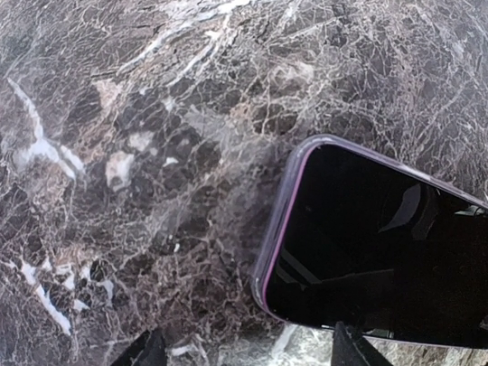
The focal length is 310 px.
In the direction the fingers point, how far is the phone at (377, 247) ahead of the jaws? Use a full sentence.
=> The approach-axis offset between the TCP and the phone at (377, 247) is 1.1 in.
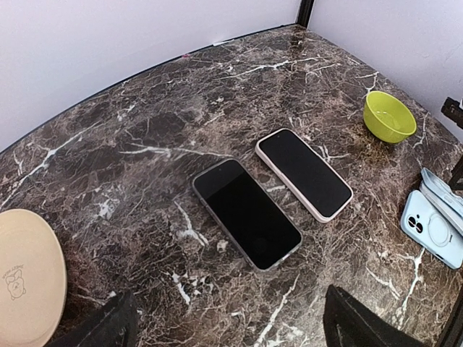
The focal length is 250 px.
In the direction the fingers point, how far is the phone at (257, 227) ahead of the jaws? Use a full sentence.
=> The approach-axis offset between the TCP and the phone at (257, 227) is 7.0 in.
